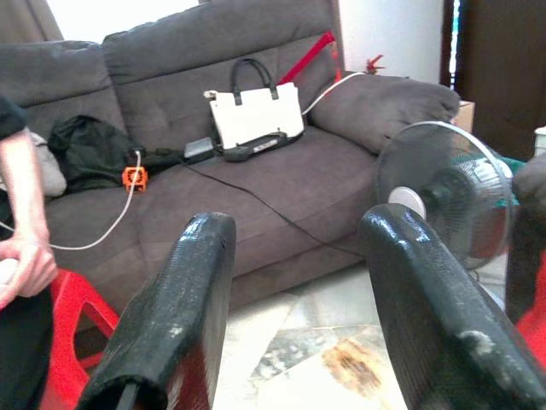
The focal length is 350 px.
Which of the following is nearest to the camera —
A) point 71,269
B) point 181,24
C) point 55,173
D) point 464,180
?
point 464,180

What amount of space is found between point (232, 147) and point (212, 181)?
0.139 metres

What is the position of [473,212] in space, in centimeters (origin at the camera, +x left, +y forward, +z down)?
(-40.8, 70.5, 1.6)

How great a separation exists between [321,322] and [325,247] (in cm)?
22.8

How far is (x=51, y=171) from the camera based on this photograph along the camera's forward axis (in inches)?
40.70

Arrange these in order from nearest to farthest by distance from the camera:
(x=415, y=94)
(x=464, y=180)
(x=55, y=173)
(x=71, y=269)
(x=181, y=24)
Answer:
1. (x=464, y=180)
2. (x=71, y=269)
3. (x=415, y=94)
4. (x=55, y=173)
5. (x=181, y=24)

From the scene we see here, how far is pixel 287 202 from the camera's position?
90.5 cm

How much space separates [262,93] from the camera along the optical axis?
45.36 inches

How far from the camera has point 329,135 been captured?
1.126m

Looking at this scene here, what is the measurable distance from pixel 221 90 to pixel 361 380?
39.44 inches

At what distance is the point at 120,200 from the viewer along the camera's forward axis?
1.001 meters

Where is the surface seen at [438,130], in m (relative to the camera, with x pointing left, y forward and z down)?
(-0.339, 0.709, -0.153)

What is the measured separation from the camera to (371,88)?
1.070m

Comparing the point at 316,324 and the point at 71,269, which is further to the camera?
the point at 316,324

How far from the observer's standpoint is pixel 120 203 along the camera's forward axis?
978 millimetres

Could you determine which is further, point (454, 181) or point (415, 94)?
point (415, 94)

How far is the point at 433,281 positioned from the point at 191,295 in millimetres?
45

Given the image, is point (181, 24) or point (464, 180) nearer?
point (464, 180)

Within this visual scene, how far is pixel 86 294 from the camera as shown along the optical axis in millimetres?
772

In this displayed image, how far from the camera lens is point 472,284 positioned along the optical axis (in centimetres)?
6.3

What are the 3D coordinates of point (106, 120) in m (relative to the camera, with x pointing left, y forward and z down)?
(0.579, 1.192, -0.292)

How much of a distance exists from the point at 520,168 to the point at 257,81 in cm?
91.2

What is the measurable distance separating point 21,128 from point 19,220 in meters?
0.184
